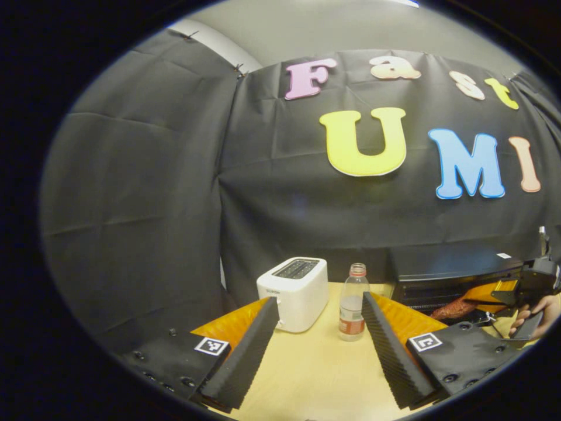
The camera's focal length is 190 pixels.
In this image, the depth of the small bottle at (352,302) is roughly 32 centimetres.
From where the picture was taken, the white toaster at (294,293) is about 37 centimetres away.
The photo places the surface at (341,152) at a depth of 66 centimetres.
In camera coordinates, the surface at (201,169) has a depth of 74 centimetres.
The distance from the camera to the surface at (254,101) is 86 centimetres.
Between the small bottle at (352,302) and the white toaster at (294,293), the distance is 13 centimetres.
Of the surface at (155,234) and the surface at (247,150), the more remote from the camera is the surface at (247,150).
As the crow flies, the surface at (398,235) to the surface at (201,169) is 84 centimetres.
